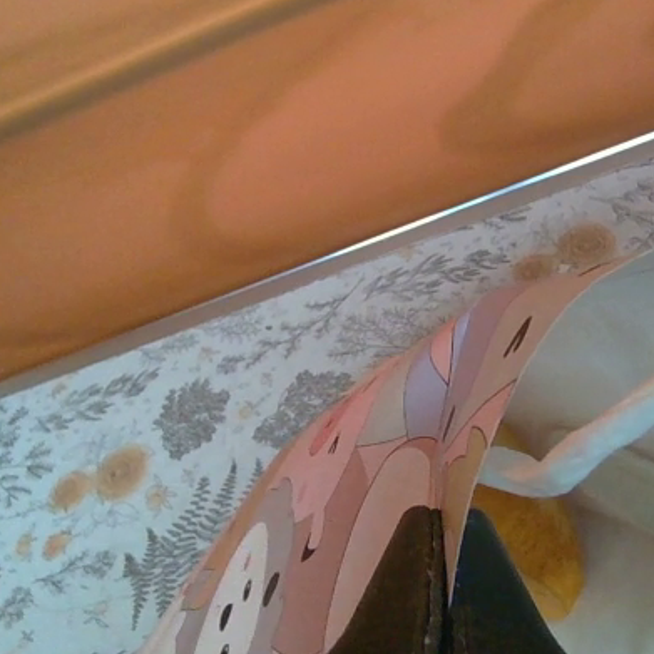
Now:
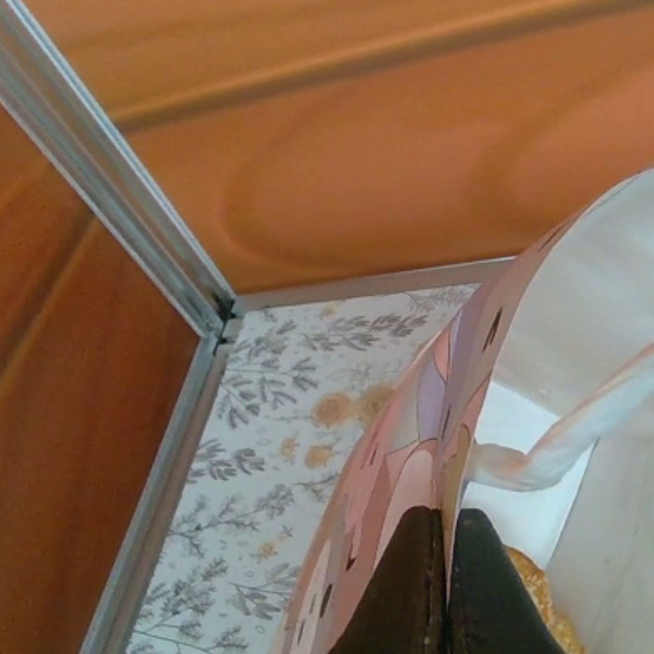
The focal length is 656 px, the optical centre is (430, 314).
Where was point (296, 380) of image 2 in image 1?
[31, 469]
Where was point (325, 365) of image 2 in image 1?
[60, 445]
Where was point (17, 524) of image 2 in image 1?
out of view
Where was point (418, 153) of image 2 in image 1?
[105, 206]
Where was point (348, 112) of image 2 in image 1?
[12, 181]
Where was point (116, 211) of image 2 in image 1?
out of view
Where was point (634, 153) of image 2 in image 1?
[320, 164]
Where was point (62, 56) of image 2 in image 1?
out of view
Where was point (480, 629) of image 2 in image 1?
on the gripper
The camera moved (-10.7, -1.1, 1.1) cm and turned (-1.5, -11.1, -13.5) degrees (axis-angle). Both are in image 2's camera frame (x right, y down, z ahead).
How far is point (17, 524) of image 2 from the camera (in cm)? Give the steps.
Same point in image 1: out of view, so can't triangulate
Depth by eye ≈ 42.2 cm
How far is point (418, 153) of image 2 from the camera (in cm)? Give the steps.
Same point in image 1: (105, 206)
Lens distortion: small
Without the rotation = (105, 206) rotated by (1.5, 11.1, 13.5) degrees = (282, 142)
Parallax in x = 282 − 418 = -136 px
Pixels from centre = 282 − 430 = -148 px
Depth = (focal length × move right − pixels from centre × move ahead) / parallax = (656 × (-10.7) − (-148) × 1.1) / (-136) = (-7019.2 − (-162.8)) / (-136) = -6856.4 / (-136) = 50.4 cm
